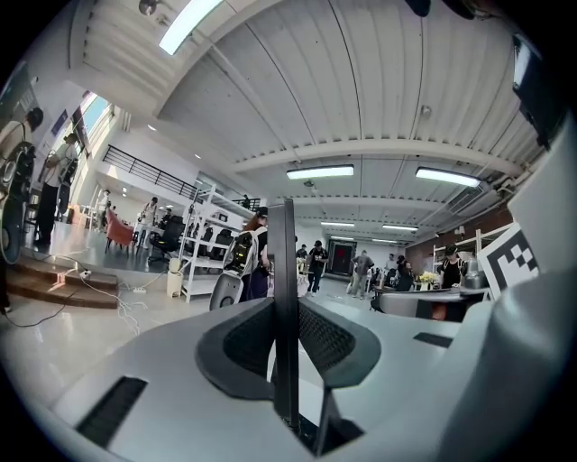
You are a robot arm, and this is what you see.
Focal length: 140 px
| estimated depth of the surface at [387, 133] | 138.2 cm |
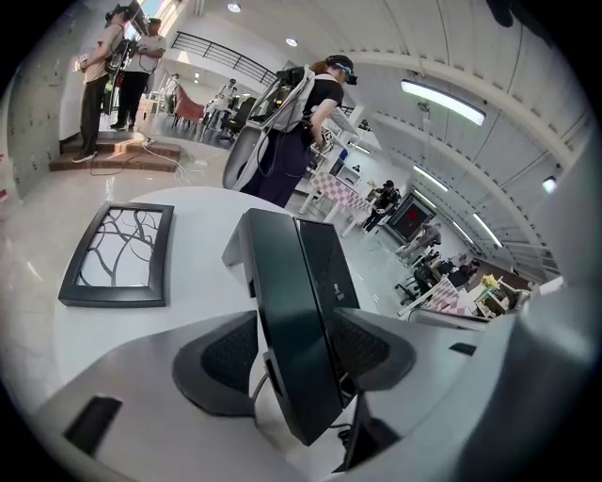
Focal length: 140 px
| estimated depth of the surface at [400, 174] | 430.1 cm |
